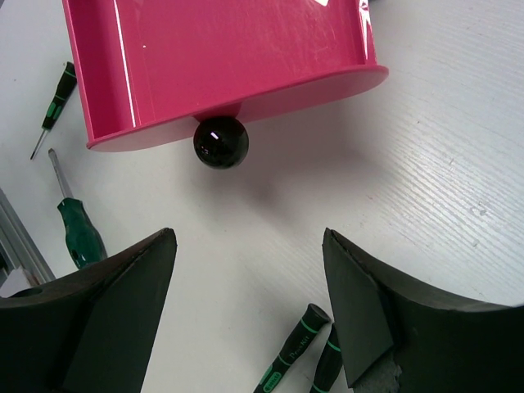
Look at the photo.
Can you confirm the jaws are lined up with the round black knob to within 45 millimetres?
yes
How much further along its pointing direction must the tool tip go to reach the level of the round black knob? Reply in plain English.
The axial distance from the jaws to the round black knob is 47 millimetres.
